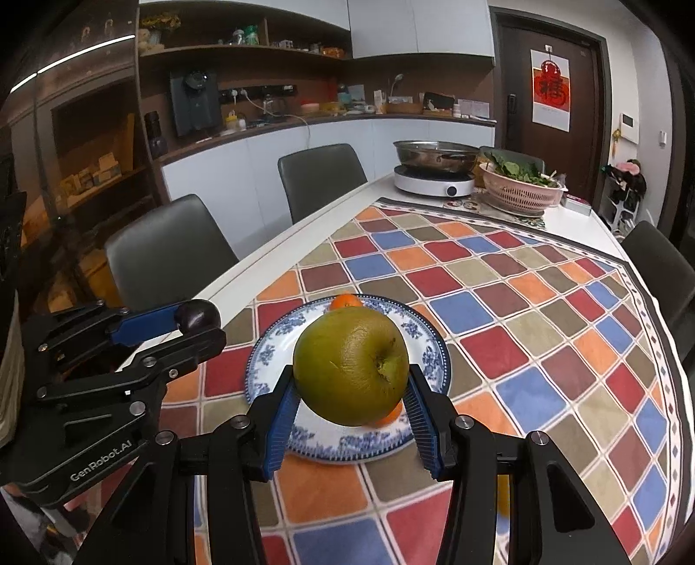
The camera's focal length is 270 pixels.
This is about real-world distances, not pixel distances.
From point (369, 469), how far is point (225, 171)? Answer in a sentence.
Measured in 3D, the distance from point (369, 469) to point (225, 171) is 1.047 metres.
The large green fruit at (351, 366) is how far from the camera? Answer in a sentence.
The z-distance from the camera to the large green fruit at (351, 366) is 0.092 metres.
In this photo, does point (369, 469) lie less than 0.38 metres from the point the shot was taken from?
Yep
Estimate how far from the lens point (182, 460) is. Answer in a sentence.
Point (182, 460) sits 0.058 metres from the camera.
